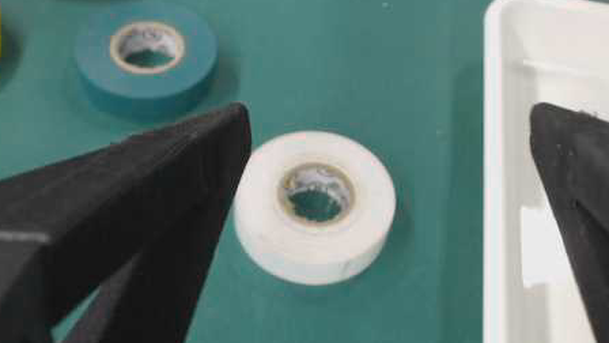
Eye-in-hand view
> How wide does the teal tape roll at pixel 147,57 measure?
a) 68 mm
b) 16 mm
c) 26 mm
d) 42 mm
a
